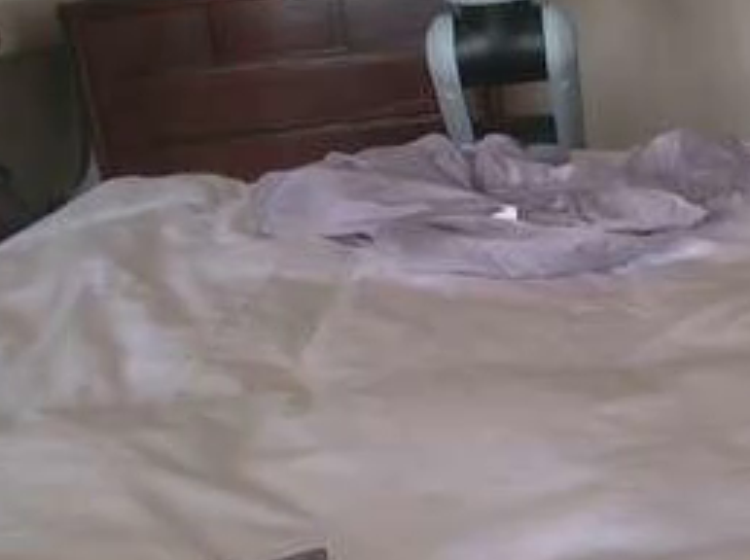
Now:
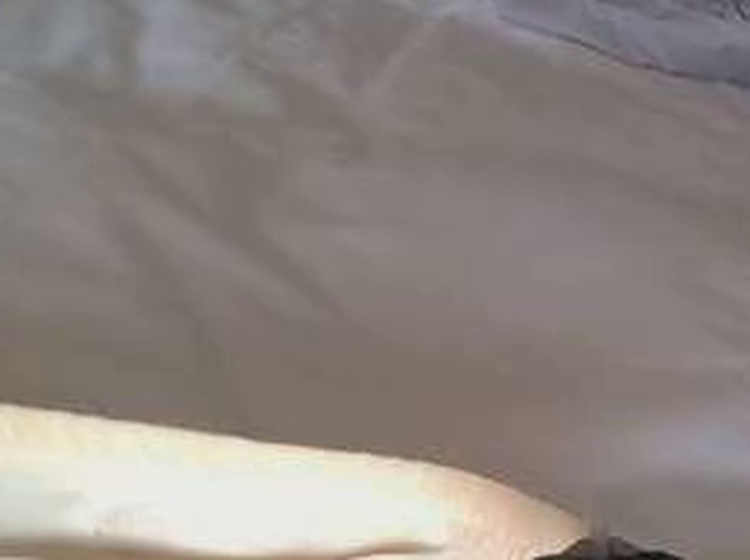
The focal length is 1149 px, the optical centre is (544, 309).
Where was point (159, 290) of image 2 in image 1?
[178, 532]
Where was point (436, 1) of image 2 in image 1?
[348, 270]
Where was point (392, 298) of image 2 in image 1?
[345, 496]
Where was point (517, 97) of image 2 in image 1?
[420, 329]
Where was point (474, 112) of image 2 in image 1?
[387, 349]
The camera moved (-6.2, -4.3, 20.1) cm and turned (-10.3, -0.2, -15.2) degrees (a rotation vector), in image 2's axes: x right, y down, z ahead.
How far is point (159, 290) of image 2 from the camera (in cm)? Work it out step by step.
Same point in image 1: (178, 532)
Lens distortion: small
With the camera's turn undone = (178, 532) rotated by (10.3, 0.2, 15.2) degrees = (168, 224)
Disparity in y = 224 - 290 = -66 px
Pixels from centre = 224 - 309 = -85 px
Depth = (focal length * move down - pixels from centre * move ahead) / disparity = (1149 * (-4.3) - (-85) * 20.1) / (-66) = (-4940.7 - (-1708.5)) / (-66) = -3232.2 / (-66) = 49.0 cm
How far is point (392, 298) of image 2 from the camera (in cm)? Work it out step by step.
Same point in image 1: (345, 496)
Lens distortion: small
With the camera's turn undone = (345, 496) rotated by (10.3, 0.2, 15.2) degrees = (336, 233)
Disparity in y = 233 - 298 = -65 px
Pixels from centre = 233 - 309 = -76 px
Depth = (focal length * move down - pixels from centre * move ahead) / disparity = (1149 * (-4.3) - (-76) * 20.1) / (-65) = (-4940.7 - (-1527.6)) / (-65) = -3413.1 / (-65) = 52.5 cm
